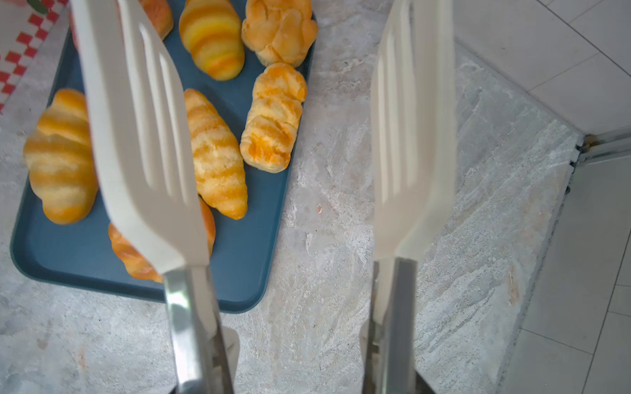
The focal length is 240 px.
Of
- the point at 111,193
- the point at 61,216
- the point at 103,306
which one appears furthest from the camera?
the point at 103,306

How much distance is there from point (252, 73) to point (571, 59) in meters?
0.442

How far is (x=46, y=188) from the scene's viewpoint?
0.215 metres

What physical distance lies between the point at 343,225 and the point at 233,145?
16.7 cm

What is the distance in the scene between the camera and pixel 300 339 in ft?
0.953

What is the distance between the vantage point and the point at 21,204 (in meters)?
0.228

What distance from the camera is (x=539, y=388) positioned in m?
0.363

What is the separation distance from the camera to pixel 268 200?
29.7 cm

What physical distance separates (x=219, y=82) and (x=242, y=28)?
2.38 inches

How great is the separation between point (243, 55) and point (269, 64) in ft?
0.104

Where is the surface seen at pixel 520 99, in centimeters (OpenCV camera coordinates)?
(31.6, -13.9, 41.5)

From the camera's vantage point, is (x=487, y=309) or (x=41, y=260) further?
(x=487, y=309)

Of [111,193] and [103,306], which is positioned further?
[103,306]

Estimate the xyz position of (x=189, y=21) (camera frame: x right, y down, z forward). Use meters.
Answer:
(-0.133, -0.170, 0.256)

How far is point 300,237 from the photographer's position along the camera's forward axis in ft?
1.006

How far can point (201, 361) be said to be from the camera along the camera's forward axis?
55 millimetres

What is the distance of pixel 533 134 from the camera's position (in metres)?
0.414

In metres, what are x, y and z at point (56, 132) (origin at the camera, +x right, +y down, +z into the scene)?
(-0.258, -0.061, 0.224)

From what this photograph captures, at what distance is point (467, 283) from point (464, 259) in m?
0.033

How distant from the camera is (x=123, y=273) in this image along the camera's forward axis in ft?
0.817

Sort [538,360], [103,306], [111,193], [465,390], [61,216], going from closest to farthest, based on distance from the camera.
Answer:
[111,193]
[61,216]
[103,306]
[465,390]
[538,360]

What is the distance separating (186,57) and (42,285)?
0.957 ft

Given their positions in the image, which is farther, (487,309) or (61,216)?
(487,309)
